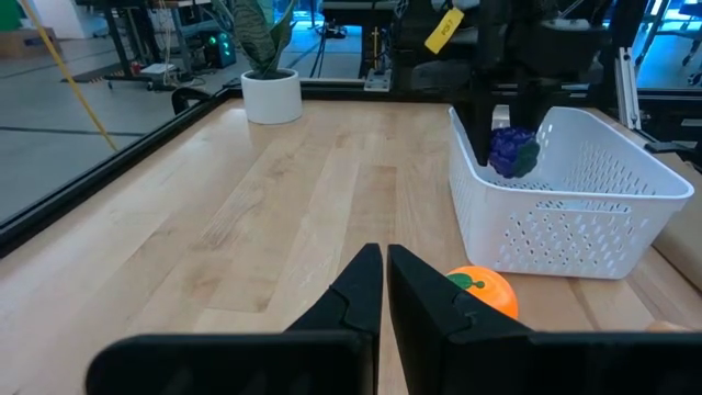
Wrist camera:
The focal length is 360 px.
- which nearer the point at [678, 157] vs the point at [652, 305]: the point at [652, 305]
- lens-to-point at [405, 286] distance: 8.2 centimetres
- the point at [630, 324] to the point at [652, 305] dist: 3.2 centimetres
- the point at [564, 292] distance from viewpoint: 27.8 centimetres
